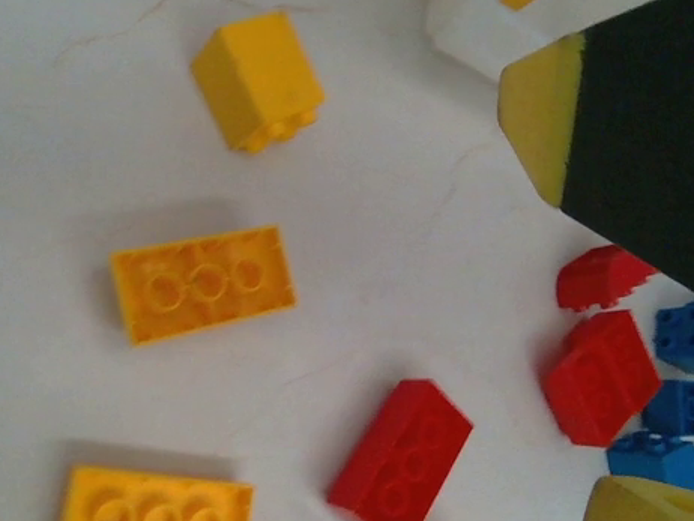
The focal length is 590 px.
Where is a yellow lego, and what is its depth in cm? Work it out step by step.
Pixel: (254, 77)
Endpoints: (230, 24), (284, 139)
Size in the image = √((284 - 230)² + (139 - 24)²) = 127 px
Physical size ≈ 4.5 cm
Distance from the camera = focal length · physical size / size in the image = 590 · 4.5 / 127 = 20.9 cm
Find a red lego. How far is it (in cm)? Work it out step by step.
Pixel: (388, 485)
Endpoints: (363, 437), (441, 485)
Size in the image = √((441 - 363)² + (485 - 437)²) = 92 px
Physical size ≈ 3.6 cm
Distance from the camera = focal length · physical size / size in the image = 590 · 3.6 / 92 = 23.1 cm
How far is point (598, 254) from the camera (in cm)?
32.3
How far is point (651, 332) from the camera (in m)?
0.36
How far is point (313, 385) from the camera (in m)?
0.24
